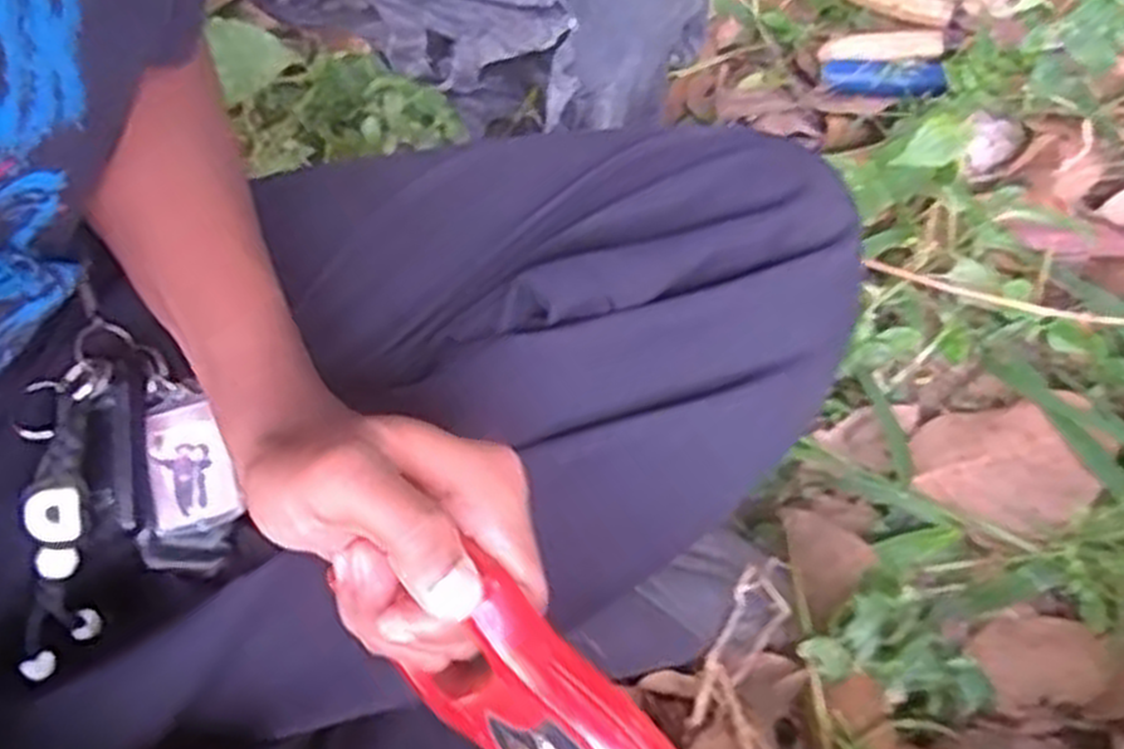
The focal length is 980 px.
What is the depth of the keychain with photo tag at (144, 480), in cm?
39.5
